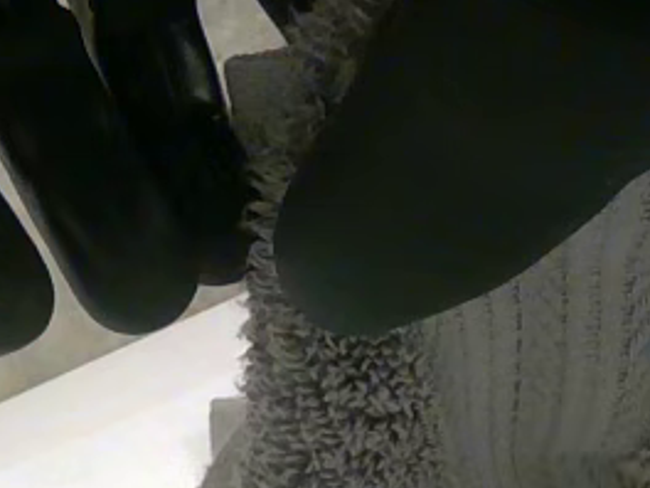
When pixel [215, 314] and pixel [18, 94] are compared by distance to the camera, the closer is pixel [18, 94].
The depth at pixel [235, 50] is 654 millimeters.
Pixel [25, 432] appears at a camera distance of 582 millimeters.
Straight-line distance, pixel [18, 94] to pixel [25, 432]: 501 millimeters.
